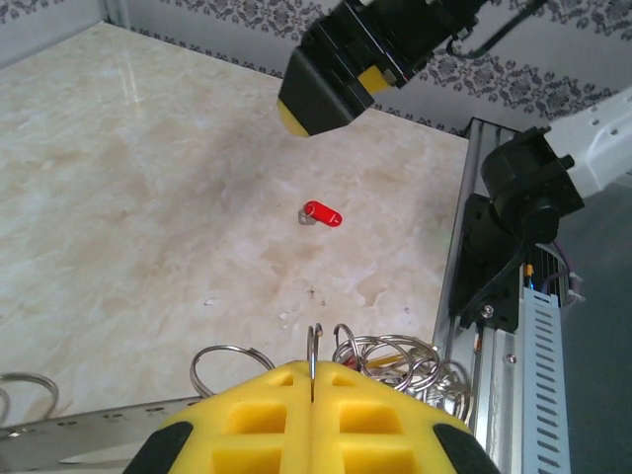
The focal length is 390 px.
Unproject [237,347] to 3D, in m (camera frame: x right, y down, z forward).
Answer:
(-0.066, 0.097, 0.353)

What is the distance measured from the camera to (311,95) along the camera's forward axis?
0.260m

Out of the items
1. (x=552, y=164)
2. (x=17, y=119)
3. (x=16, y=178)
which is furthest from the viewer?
(x=17, y=119)

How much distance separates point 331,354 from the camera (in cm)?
36.1

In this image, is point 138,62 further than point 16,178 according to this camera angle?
Yes

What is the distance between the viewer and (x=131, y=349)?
0.339 m

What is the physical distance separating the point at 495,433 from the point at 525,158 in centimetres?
24.8

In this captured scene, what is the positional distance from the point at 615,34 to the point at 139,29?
829 millimetres

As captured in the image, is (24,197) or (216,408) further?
(24,197)

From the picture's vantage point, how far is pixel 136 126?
539mm

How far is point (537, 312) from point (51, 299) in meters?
0.493

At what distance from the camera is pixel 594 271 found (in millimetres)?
470

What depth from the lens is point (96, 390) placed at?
0.313 metres

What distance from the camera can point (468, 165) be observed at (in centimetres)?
58.0

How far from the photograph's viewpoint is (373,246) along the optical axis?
1.483 ft

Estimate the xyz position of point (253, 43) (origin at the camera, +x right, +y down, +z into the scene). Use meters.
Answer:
(-0.106, -0.370, 0.727)

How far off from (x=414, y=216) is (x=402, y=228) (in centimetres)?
2.9
